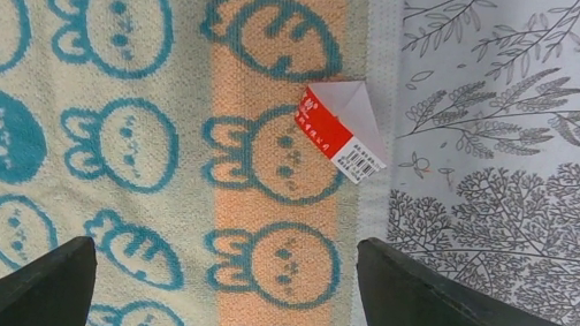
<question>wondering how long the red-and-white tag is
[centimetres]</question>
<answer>~4.6 centimeters.</answer>
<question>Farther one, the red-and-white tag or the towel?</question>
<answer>The towel.</answer>
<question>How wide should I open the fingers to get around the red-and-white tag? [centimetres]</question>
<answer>~2.8 centimeters.</answer>
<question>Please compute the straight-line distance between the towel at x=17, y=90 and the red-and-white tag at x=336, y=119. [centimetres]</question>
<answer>~16.7 centimeters.</answer>
